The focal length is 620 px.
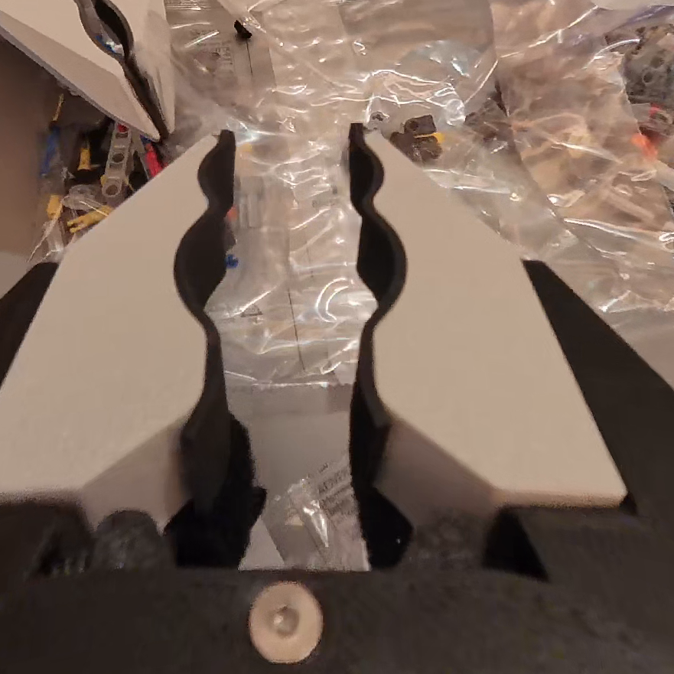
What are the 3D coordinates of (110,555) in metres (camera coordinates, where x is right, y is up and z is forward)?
(-0.021, -0.019, 0.062)

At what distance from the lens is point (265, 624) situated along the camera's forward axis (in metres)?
0.057

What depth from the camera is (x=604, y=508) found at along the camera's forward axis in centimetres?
7.0

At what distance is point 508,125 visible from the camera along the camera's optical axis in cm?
27.0

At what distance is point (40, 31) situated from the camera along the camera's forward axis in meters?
0.168

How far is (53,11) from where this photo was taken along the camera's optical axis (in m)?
0.169

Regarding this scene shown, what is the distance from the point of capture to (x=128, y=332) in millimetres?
81

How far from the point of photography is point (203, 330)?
0.082 meters

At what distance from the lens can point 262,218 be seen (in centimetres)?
25.0

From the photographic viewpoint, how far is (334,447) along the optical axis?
0.745 ft
